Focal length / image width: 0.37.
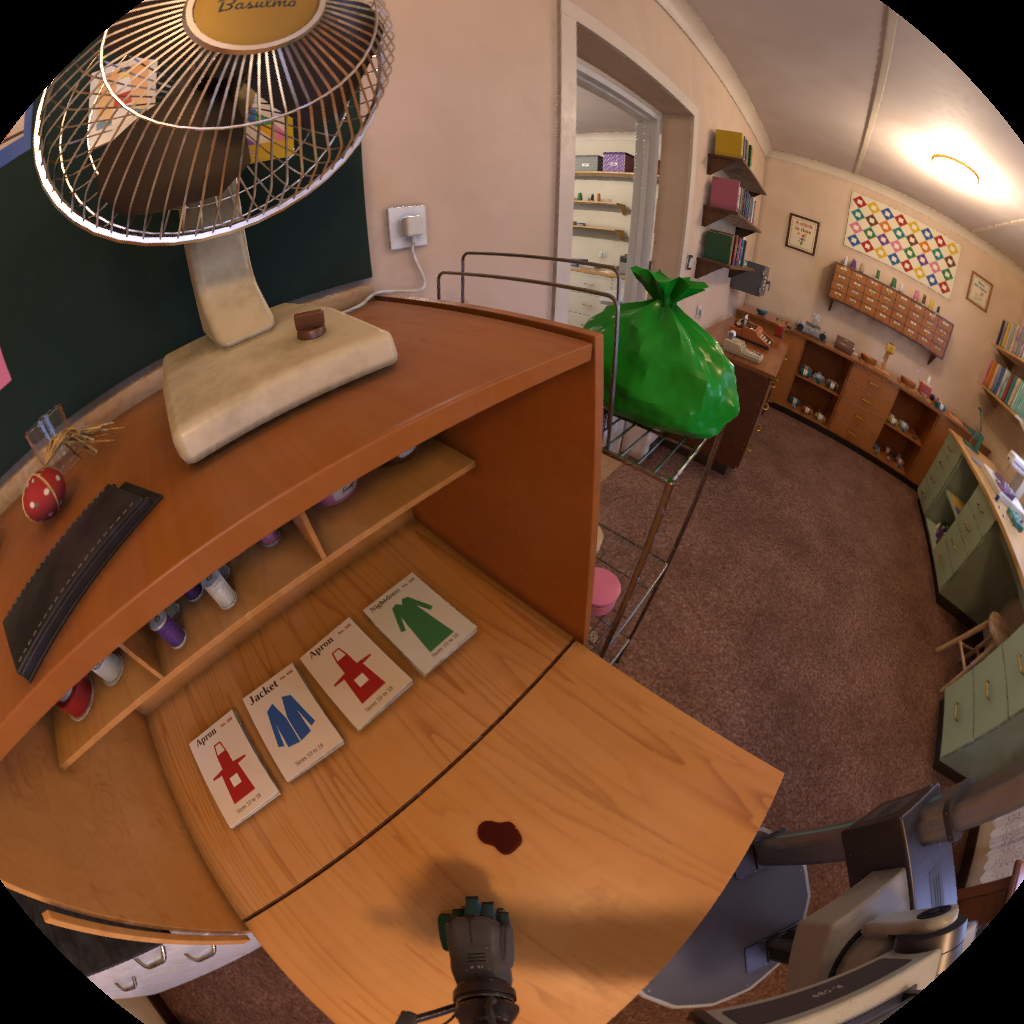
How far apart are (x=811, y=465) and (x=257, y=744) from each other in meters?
3.51

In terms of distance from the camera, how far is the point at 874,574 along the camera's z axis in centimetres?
156.6

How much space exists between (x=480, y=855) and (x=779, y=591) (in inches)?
70.99

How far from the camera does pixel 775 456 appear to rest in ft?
7.95

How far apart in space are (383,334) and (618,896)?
779 mm

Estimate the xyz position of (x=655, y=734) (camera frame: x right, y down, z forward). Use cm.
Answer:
(24.9, 38.6, 54.9)

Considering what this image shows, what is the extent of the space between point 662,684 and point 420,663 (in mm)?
1046

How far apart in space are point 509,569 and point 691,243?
1.92m

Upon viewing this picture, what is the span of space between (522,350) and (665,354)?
233 mm

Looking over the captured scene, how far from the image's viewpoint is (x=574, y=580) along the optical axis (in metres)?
0.60

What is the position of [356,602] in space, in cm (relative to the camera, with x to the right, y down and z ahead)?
(-33.3, 19.4, 75.3)

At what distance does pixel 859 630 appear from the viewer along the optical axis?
1.32 metres

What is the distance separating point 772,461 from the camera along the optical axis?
93.34 inches

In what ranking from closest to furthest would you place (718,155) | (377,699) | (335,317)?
(335,317) < (377,699) < (718,155)

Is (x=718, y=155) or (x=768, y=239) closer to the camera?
(x=718, y=155)

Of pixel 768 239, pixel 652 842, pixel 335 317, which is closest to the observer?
pixel 335 317

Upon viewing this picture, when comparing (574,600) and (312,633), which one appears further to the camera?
(312,633)

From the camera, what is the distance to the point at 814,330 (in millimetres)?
2362

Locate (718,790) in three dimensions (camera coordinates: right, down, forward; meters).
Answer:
(0.352, 0.474, 0.457)

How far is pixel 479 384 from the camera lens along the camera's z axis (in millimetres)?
275

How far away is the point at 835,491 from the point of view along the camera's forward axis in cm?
213.6

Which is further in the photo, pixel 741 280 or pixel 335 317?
pixel 741 280

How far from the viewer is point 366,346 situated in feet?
0.90
